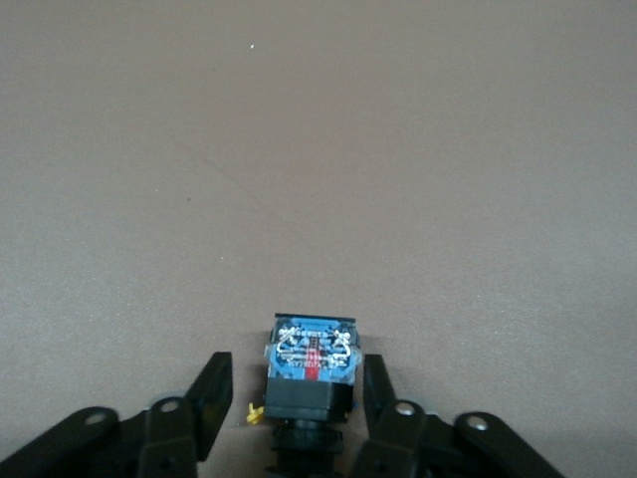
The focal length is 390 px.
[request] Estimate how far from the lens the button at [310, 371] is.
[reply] roughly 13.4cm
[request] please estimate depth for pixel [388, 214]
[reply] roughly 19.6cm
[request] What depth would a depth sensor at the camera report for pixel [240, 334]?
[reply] roughly 17.6cm
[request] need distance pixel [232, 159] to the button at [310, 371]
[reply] roughly 12.5cm
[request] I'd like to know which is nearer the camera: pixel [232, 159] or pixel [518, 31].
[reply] pixel [232, 159]
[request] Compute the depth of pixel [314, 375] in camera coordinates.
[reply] roughly 13.3cm
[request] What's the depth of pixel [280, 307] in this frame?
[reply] roughly 18.0cm
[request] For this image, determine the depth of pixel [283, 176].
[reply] roughly 20.4cm
